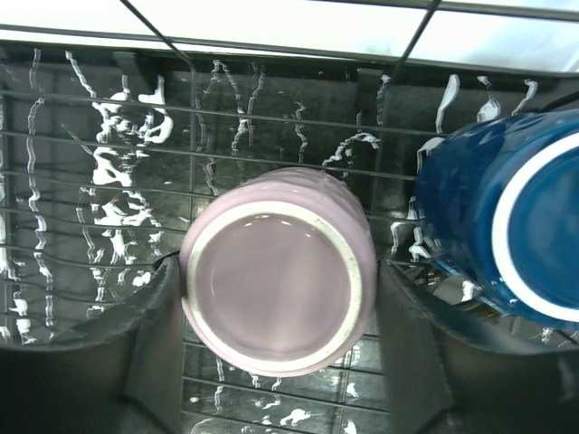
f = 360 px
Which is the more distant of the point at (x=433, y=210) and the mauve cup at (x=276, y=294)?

The point at (x=433, y=210).

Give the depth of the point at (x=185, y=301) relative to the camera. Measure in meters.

0.10 meters.

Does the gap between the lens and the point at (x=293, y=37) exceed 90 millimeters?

Yes.

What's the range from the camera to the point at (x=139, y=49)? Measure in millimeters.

206 millimeters.

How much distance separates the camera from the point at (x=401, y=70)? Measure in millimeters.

222 millimeters.

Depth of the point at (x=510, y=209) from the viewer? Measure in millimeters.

123 millimeters.

